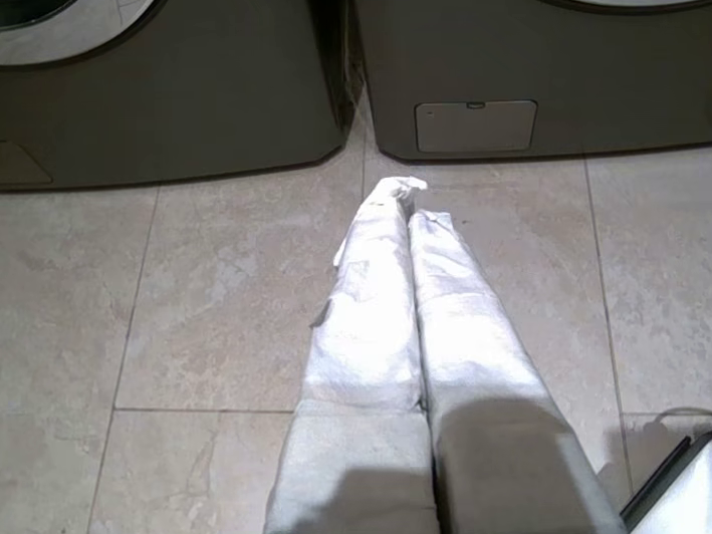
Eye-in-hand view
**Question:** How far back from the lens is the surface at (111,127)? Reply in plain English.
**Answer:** Seen from the camera, the surface at (111,127) lies at a depth of 0.922 metres.

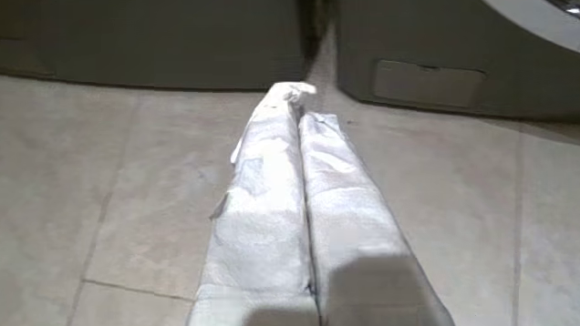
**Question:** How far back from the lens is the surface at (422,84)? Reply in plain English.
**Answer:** Seen from the camera, the surface at (422,84) lies at a depth of 0.974 metres.

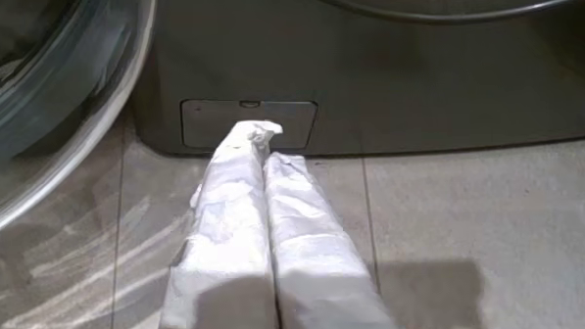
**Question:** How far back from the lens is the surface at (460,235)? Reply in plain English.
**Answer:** Seen from the camera, the surface at (460,235) lies at a depth of 0.892 metres.

